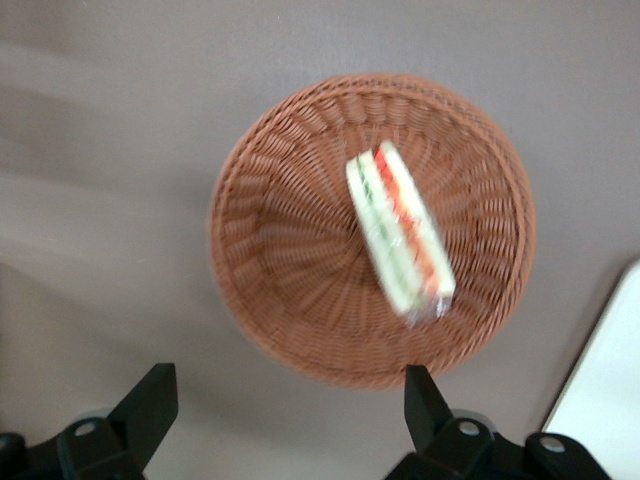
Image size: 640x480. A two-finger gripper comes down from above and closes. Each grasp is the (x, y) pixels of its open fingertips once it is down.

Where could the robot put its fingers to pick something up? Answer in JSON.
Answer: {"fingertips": [[362, 265], [446, 229]]}

